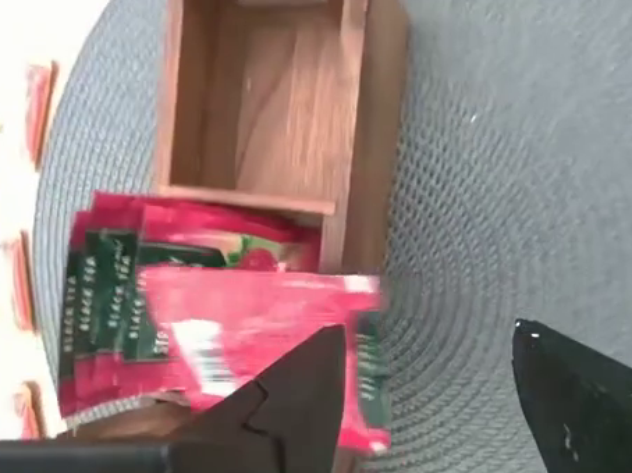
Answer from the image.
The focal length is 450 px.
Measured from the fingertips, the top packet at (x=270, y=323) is 2 inches away.
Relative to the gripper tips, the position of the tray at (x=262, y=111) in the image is higher.
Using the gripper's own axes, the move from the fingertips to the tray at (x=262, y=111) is 2 inches left, 2 inches up and 4 inches forward.
